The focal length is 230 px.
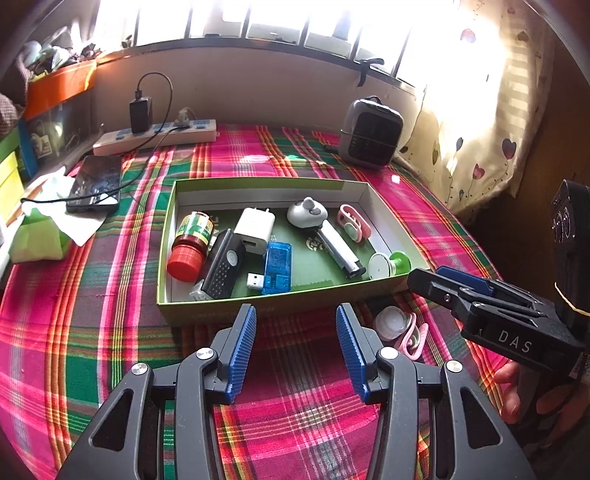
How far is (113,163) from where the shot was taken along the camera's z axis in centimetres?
25.1

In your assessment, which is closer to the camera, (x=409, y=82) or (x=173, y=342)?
(x=173, y=342)

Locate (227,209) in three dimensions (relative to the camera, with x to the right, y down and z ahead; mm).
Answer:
(-74, -46, 241)

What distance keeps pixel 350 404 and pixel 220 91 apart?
59.9cm

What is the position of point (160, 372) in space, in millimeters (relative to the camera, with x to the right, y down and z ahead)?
(-50, 46, 66)

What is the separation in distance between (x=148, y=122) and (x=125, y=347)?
0.39 metres

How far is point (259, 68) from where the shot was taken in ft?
1.31

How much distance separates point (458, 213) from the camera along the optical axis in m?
0.55

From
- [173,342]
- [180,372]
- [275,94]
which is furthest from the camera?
[275,94]

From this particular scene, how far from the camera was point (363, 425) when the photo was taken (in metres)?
0.12

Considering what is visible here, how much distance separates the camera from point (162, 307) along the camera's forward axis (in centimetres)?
12.1

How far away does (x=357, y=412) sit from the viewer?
0.13m

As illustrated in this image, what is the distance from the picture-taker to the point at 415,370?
2.49 inches

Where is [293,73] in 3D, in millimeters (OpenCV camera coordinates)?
(-2, -423, 423)

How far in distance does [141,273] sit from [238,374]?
148 millimetres

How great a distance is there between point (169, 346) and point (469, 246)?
460 mm

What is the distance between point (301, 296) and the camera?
0.15 m

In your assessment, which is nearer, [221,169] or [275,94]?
[221,169]

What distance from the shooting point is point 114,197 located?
0.21 metres

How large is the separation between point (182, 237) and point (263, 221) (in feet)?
0.26

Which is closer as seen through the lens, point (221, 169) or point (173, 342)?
point (173, 342)

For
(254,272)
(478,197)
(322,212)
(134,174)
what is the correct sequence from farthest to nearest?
1. (478,197)
2. (134,174)
3. (322,212)
4. (254,272)

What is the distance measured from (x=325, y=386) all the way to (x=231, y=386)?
101 millimetres
